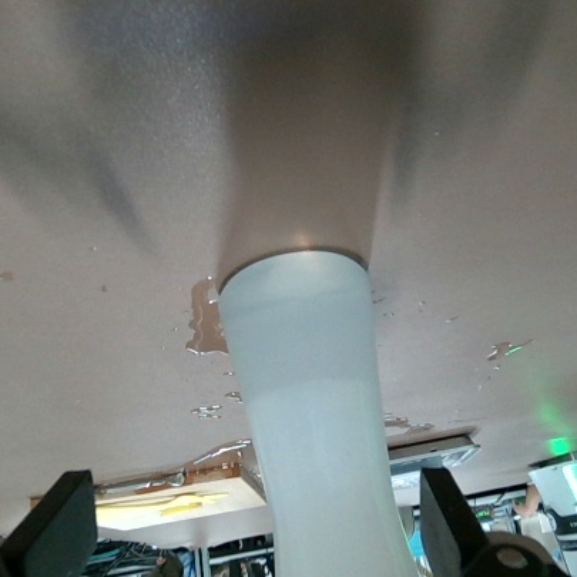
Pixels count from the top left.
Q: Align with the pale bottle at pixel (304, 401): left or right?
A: Right.
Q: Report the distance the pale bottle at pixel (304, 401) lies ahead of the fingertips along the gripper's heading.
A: ~4.6 cm.
